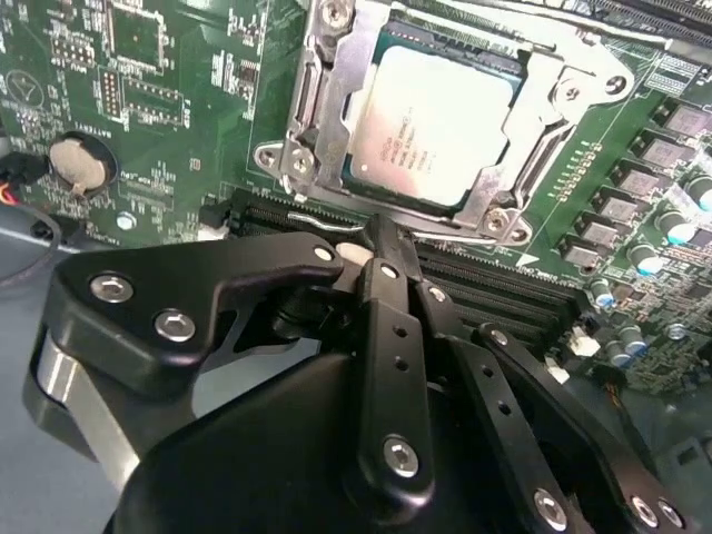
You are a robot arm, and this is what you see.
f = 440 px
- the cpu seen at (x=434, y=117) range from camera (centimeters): 13.0
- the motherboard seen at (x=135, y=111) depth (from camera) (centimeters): 14.9
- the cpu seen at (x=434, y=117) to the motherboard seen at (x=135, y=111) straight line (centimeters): 10.1
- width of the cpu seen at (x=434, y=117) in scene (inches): 1.8
